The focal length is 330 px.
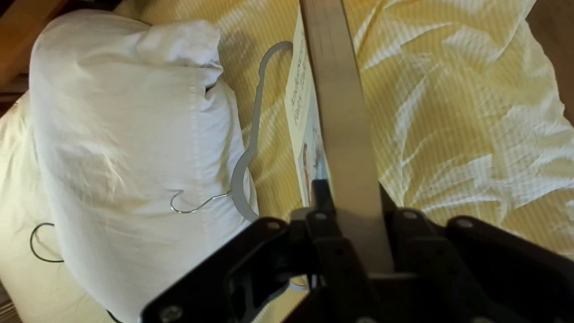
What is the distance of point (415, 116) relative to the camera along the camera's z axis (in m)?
0.46

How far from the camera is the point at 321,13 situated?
15.4 centimetres

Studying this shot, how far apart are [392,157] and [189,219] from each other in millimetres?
314

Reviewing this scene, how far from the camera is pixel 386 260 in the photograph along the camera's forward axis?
127 millimetres

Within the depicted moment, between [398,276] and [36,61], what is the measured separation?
584 mm

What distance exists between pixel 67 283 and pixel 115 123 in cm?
71.7

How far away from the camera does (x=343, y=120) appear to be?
143 mm

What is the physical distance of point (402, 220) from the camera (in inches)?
4.98

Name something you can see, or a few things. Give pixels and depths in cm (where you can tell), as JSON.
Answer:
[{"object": "novel", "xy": [343, 112], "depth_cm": 14.4}, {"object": "grey hanger", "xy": [242, 170]}]

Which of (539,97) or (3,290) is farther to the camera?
(3,290)

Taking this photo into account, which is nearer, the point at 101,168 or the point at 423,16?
the point at 423,16

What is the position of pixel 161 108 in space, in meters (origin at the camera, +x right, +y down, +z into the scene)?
(-0.175, -0.075, 0.452)

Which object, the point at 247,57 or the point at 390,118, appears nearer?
the point at 390,118

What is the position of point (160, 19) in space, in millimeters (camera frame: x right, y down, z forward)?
(-231, -259, 592)

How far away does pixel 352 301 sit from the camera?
0.08m

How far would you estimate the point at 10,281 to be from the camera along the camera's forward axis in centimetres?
101.9

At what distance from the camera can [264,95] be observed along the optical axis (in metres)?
0.56

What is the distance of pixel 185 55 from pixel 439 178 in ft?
1.30
